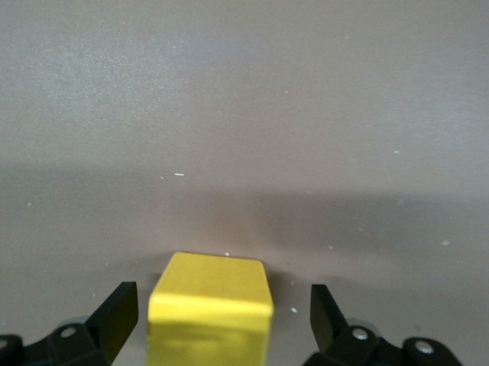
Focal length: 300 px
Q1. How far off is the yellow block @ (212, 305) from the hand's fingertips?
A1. 4.6 centimetres

